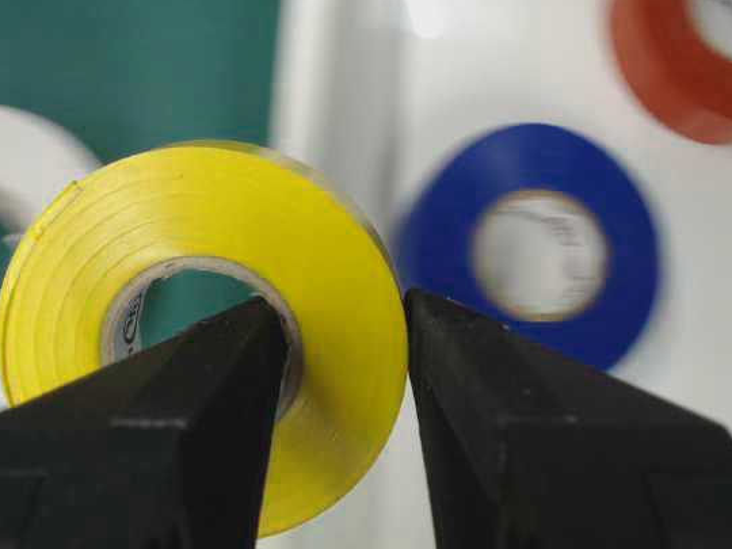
What's the depth of the surface at (274, 106) in this frame? Reply in plain English.
Looking through the camera, the surface at (274, 106) is about 25.4 cm away.
What's the depth to the surface at (369, 304)? Reply in plain English.
The photo places the surface at (369, 304) at a depth of 13.8 cm.
which one closer to camera, the surface at (227, 350) or the surface at (361, 151)? Reply in plain English.
Comparing how far the surface at (227, 350) and the surface at (361, 151) are from the camera, the nearer is the surface at (227, 350).
Need depth of the surface at (438, 488) from the camera. Reply in plain English.
The surface at (438, 488) sits 12.9 cm from the camera.
Estimate the camera's range to the surface at (243, 14). Reply in plain English.
In this image, the depth of the surface at (243, 14) is roughly 25.7 cm.
Range to the surface at (179, 355)? Reply in plain English.
In camera coordinates, the surface at (179, 355) has a depth of 11.4 cm.
how far is it the surface at (361, 151) to the surface at (243, 14)
Reply in plain English.
Going straight from the surface at (361, 151) to the surface at (243, 14) covers 5.3 cm.
